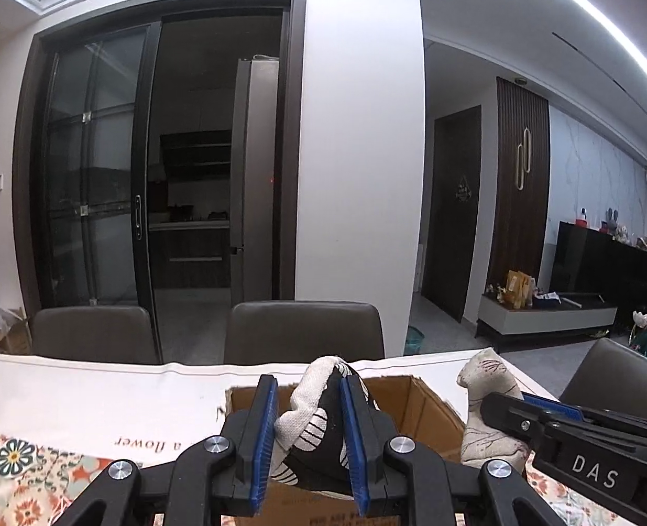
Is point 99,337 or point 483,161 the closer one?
point 99,337

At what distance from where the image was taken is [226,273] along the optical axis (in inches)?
131.68

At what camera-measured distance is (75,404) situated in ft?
1.433

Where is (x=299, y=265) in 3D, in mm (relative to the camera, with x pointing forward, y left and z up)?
(1476, 110, -13)

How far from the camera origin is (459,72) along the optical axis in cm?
235.5

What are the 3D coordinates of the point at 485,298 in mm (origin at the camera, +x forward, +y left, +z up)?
(2473, -1376, -264)

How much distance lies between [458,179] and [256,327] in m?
2.995

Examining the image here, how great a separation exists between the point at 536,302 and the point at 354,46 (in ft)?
7.710

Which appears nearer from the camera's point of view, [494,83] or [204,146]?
[494,83]

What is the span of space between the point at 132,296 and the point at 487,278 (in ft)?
8.706

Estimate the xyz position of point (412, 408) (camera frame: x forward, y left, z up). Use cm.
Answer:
(37.5, -11.7, -18.4)

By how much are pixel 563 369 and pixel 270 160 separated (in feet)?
8.577

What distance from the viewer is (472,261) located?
281.2 centimetres

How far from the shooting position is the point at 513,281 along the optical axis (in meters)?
2.318

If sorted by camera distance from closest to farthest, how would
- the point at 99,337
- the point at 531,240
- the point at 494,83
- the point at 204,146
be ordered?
the point at 99,337 → the point at 494,83 → the point at 531,240 → the point at 204,146

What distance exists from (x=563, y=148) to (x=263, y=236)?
3014 mm

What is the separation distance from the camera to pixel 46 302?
1.354 meters

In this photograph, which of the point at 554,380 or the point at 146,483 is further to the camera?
the point at 554,380

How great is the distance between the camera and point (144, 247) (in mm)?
1411

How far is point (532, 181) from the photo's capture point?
2387mm

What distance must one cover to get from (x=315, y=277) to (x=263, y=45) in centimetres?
241.5

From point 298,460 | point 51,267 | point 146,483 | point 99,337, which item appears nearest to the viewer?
point 146,483

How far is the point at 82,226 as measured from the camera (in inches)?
52.81
